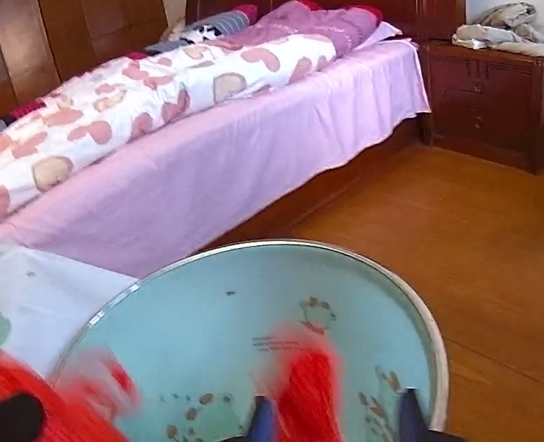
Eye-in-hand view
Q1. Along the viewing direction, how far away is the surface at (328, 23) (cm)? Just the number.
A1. 159.3

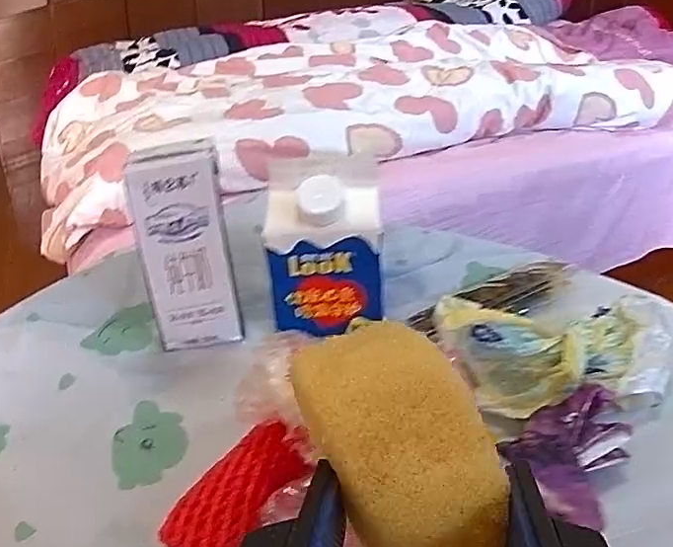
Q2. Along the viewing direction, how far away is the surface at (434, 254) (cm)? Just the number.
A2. 46.6

